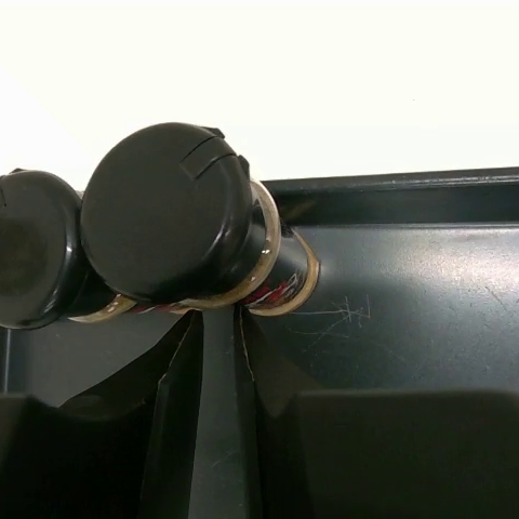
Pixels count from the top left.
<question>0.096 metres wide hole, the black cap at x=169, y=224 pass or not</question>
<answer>Yep</answer>
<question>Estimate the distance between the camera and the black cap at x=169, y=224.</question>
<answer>0.089 metres</answer>
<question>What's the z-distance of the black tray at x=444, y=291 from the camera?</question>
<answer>0.167 metres</answer>
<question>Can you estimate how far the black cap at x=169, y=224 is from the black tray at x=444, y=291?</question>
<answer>0.126 metres</answer>
